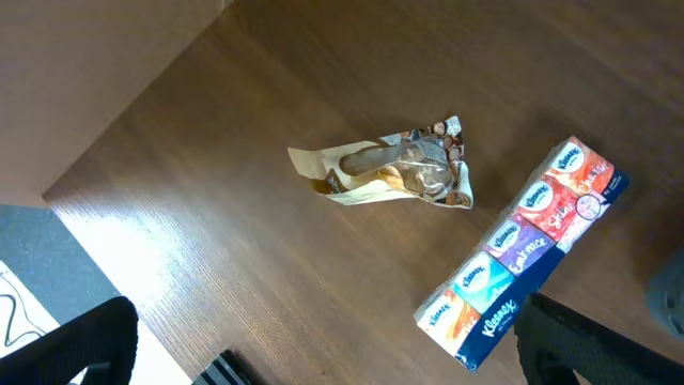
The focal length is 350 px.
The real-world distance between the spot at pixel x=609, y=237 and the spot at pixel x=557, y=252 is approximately 109 mm.
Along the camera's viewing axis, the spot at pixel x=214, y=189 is 475 mm out.
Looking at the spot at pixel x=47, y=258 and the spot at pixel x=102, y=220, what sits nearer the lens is the spot at pixel x=102, y=220.
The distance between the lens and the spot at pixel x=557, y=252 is 355 mm.
